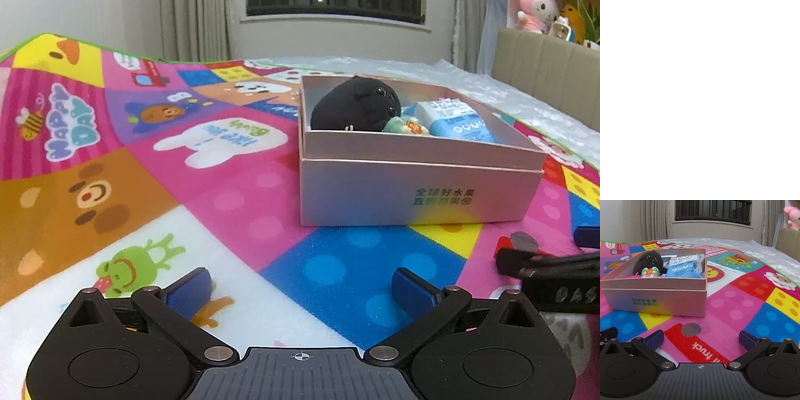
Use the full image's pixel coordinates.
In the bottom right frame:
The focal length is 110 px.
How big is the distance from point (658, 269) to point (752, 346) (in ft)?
0.692

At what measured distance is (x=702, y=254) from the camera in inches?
11.43

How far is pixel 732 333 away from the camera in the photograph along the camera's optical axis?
0.497ft

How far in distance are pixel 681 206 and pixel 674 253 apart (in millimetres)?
2008

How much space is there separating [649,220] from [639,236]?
33.9 centimetres

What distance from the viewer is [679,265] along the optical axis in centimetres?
21.1

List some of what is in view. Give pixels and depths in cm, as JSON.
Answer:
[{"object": "black plush toy", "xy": [648, 261], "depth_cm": 21.7}, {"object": "pink cardboard box", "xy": [656, 300], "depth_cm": 16.4}, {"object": "play mat", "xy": [761, 300], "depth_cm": 21.4}, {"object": "small green figurine", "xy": [650, 272], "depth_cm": 19.7}]

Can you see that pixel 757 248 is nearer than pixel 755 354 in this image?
No

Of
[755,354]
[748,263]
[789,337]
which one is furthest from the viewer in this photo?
[748,263]

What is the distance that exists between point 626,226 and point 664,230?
0.721 meters

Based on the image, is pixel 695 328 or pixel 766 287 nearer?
pixel 695 328

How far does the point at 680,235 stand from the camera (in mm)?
1819

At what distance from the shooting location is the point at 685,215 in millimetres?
1645

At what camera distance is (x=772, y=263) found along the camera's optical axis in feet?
1.505

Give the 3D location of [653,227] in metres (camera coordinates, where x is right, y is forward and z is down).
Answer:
(-0.818, 1.598, -1.264)

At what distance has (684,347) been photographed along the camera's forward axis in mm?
135

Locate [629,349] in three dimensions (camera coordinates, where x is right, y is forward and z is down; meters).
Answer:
(-0.056, 0.072, 0.038)

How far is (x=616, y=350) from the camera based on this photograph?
0.067 meters
